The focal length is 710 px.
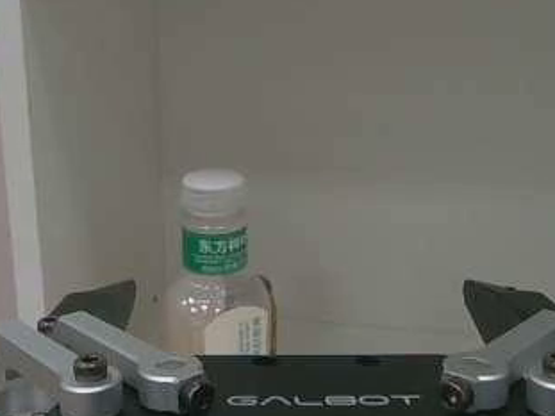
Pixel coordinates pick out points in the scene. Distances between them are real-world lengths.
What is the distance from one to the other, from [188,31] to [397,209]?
242 mm

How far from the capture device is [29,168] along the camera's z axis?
0.400 meters

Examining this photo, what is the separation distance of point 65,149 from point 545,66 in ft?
1.256

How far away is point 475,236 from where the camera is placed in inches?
24.65

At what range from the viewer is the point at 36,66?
39.2 cm

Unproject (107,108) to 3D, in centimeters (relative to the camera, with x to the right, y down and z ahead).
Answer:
(-12.4, -7.3, 50.4)

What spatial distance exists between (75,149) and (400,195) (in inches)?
11.56

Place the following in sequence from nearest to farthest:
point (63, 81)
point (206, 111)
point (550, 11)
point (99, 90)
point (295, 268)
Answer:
1. point (63, 81)
2. point (99, 90)
3. point (550, 11)
4. point (206, 111)
5. point (295, 268)

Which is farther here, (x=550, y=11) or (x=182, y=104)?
(x=182, y=104)

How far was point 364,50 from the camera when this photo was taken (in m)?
0.584

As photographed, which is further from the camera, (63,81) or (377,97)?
(377,97)

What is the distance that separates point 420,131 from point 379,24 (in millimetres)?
98

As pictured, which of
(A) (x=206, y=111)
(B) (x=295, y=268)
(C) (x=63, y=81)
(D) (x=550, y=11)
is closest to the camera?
(C) (x=63, y=81)

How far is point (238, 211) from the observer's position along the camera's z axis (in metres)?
0.429

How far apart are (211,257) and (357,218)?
0.236 m

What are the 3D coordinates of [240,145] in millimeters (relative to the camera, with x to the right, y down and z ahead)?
(-34, -57, 630)

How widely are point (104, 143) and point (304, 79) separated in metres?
0.189

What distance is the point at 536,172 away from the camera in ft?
1.963

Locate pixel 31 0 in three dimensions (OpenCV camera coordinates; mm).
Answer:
(-138, -116, 380)

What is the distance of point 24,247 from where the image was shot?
41.8 cm

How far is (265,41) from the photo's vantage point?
59.3 centimetres

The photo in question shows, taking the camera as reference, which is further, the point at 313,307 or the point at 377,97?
the point at 313,307

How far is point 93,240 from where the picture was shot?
19.61 inches
